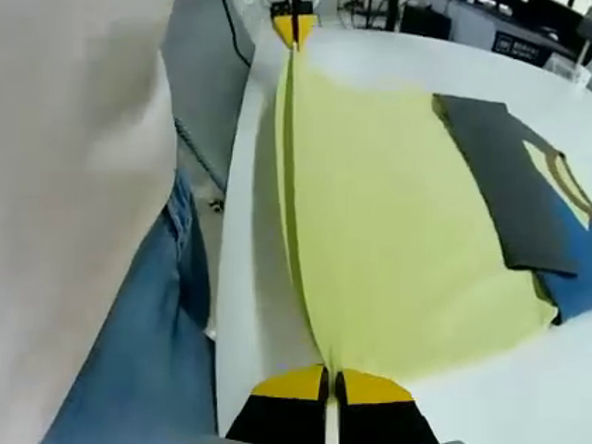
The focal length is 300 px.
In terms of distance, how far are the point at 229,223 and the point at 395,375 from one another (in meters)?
0.14

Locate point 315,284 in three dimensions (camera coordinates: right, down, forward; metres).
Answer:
(0.010, 0.034, 0.161)

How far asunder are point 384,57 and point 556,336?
1.390 ft

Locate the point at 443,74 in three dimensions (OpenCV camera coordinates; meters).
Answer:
(0.212, -0.224, 0.365)

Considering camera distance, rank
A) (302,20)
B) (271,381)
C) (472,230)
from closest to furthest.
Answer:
(271,381)
(472,230)
(302,20)

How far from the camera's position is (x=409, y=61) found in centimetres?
38.6

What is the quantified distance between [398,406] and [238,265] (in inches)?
4.93

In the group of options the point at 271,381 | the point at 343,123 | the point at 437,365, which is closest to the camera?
the point at 271,381

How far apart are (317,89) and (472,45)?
7.767 ft

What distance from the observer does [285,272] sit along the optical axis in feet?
0.57

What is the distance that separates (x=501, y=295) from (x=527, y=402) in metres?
0.07

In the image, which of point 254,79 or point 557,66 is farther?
point 557,66

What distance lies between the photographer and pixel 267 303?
161 millimetres

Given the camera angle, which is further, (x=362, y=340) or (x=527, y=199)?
(x=527, y=199)

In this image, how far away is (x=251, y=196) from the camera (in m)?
0.21

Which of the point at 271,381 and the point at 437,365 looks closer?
the point at 271,381

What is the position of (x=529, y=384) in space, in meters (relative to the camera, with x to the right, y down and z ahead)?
(0.136, 0.097, 0.117)

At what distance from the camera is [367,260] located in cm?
17.2

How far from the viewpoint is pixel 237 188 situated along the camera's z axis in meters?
0.21

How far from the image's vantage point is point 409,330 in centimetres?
14.2

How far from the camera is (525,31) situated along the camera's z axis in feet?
4.57

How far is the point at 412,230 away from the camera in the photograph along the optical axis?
184 mm
